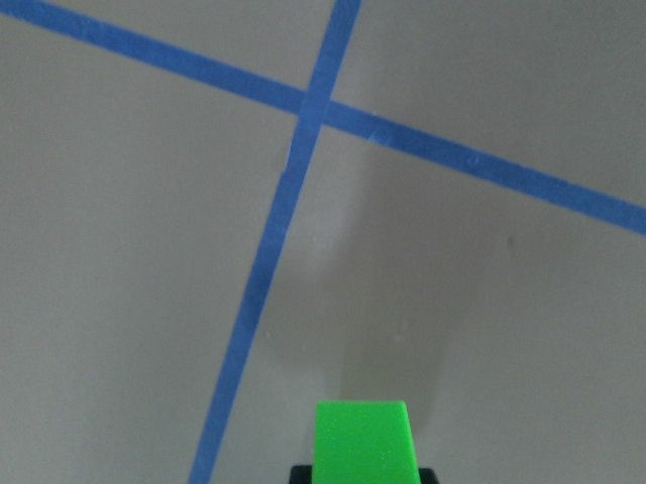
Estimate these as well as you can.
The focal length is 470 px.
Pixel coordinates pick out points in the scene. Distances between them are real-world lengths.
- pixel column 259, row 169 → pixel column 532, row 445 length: 0.172m
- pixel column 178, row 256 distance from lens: 0.207m
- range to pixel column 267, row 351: 0.211m
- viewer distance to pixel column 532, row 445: 0.209m
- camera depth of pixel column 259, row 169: 0.197m
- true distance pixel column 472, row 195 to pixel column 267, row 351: 0.112m
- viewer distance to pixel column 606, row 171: 0.187m
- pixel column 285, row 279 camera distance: 0.205m
